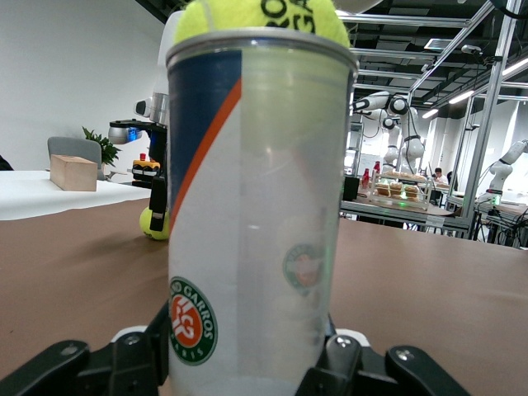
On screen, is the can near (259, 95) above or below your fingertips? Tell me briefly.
The can near (259, 95) appears above the fingertips in the 2D image.
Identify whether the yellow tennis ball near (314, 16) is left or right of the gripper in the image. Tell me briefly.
The yellow tennis ball near (314, 16) lies to the gripper's right.
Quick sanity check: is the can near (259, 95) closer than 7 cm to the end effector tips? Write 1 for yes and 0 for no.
0
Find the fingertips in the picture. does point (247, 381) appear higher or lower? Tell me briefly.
Point (247, 381) is lower in the picture.
